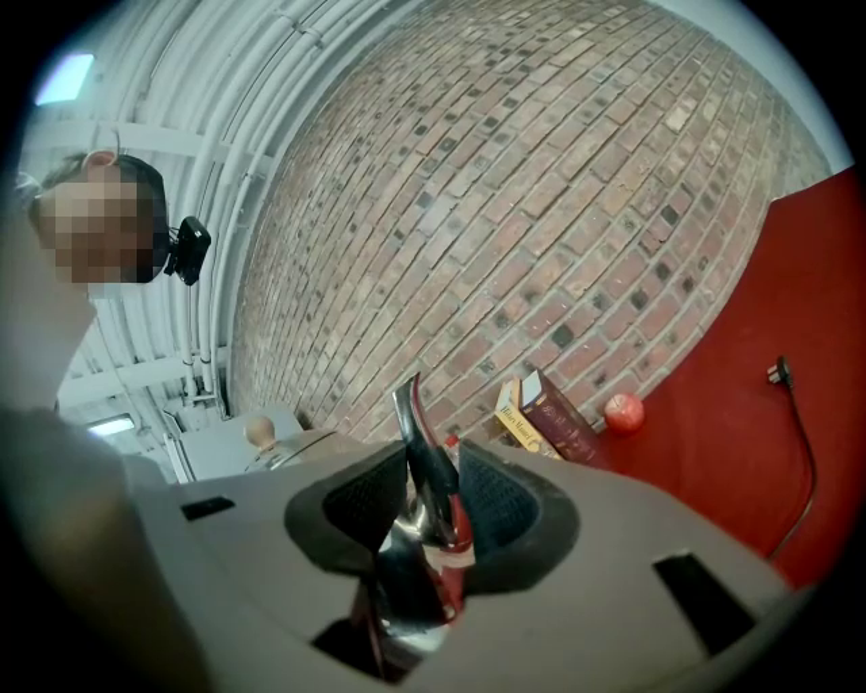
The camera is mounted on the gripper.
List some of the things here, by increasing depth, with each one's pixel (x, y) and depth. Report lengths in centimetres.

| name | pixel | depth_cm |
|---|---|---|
| dark red book | [543, 404] | 26.9 |
| yellow book | [508, 410] | 29.2 |

